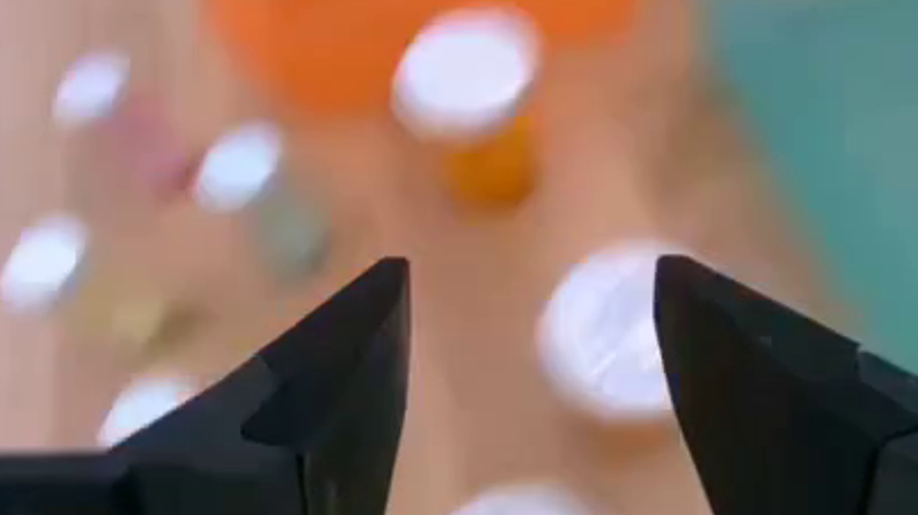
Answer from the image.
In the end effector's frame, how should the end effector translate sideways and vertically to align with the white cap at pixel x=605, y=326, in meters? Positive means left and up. -0.021, -0.050
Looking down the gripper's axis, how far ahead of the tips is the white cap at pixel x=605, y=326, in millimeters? 67
